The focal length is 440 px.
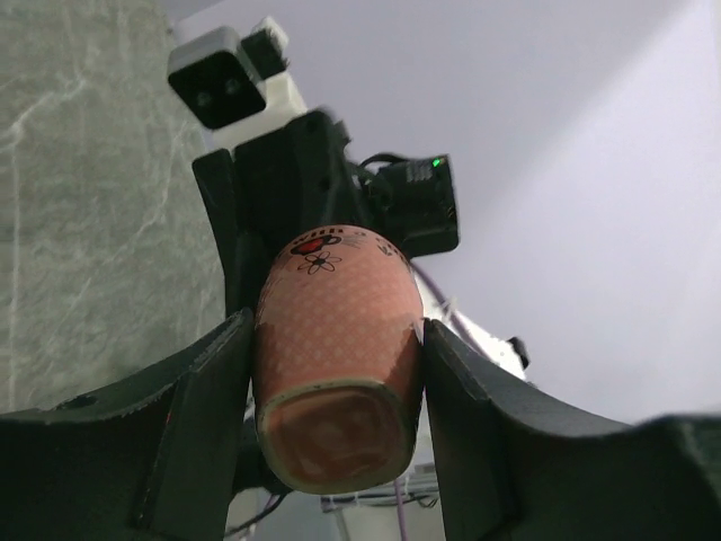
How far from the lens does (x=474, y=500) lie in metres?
0.079

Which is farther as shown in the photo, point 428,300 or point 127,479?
point 428,300

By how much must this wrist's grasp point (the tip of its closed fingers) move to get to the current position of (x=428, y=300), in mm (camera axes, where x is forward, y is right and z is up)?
(250, 69, -7)

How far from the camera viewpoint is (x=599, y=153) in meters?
0.760

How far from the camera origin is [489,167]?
791 mm

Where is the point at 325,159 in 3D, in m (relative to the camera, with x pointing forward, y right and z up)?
(0.212, -0.016, 0.055)

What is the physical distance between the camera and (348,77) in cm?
79.5

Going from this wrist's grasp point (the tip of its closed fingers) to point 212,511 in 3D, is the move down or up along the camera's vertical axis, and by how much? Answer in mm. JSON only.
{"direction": "down", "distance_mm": 37}

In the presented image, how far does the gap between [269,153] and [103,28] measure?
57.0 cm

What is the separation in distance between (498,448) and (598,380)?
920 mm

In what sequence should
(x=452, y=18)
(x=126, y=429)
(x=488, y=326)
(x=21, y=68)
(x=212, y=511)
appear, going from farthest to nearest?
1. (x=488, y=326)
2. (x=452, y=18)
3. (x=21, y=68)
4. (x=212, y=511)
5. (x=126, y=429)

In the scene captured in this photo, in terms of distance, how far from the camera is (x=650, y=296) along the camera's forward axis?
0.802m

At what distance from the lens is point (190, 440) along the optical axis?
0.088 metres

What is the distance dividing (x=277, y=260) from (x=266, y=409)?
0.207ft

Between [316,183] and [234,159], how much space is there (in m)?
0.055

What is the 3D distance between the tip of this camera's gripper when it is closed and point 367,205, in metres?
0.151

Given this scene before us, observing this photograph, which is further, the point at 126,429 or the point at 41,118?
the point at 41,118

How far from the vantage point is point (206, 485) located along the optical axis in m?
0.097

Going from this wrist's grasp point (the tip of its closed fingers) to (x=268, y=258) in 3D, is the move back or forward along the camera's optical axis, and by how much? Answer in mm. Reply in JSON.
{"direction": "forward", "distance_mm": 70}

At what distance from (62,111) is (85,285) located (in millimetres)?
212

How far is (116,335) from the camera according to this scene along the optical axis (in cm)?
51.6

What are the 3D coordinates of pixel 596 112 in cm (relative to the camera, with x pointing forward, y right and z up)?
(74.6, 40.6, 27.5)

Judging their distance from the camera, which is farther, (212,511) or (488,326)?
(488,326)

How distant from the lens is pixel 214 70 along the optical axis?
0.739 feet

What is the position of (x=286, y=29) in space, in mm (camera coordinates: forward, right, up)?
(798, -132, 444)

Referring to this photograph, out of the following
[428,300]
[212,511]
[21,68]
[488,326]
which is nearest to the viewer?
[212,511]

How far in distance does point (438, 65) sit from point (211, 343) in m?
0.776
